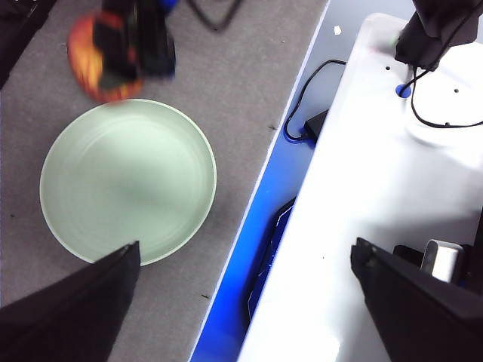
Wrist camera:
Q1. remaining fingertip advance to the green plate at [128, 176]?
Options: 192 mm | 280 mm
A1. 280 mm

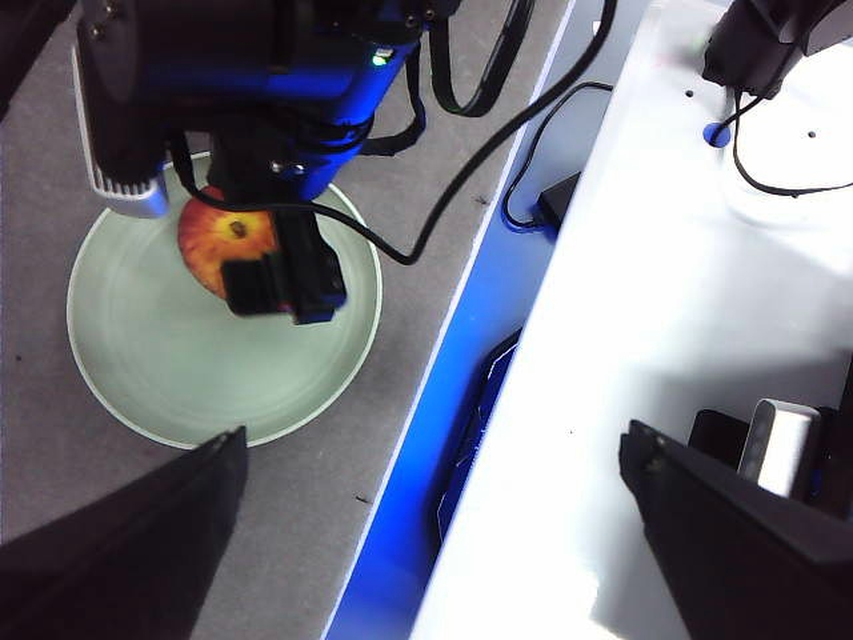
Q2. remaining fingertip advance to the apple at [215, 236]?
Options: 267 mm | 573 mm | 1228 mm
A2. 267 mm

